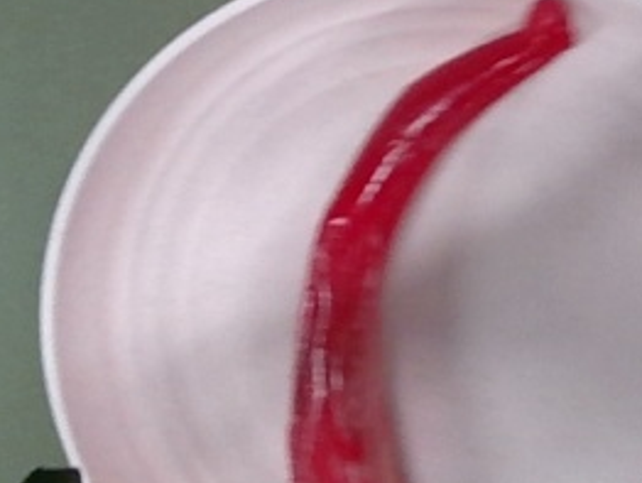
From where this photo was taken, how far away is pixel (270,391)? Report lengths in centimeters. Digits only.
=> 25.3
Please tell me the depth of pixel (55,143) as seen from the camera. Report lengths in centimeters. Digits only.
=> 25.2
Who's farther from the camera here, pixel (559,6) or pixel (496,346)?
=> pixel (496,346)
